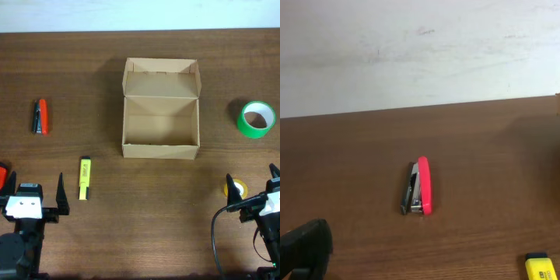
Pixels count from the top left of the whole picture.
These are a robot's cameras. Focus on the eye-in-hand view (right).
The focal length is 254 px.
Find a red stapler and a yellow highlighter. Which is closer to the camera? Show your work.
Red stapler: at (418, 186), depth ≈ 34.6 cm
Yellow highlighter: at (541, 267), depth ≈ 24.1 cm
Depths: 24.1 < 34.6
Closer to the camera: yellow highlighter
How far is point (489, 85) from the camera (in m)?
0.612
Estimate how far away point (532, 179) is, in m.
0.368
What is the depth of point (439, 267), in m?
0.261
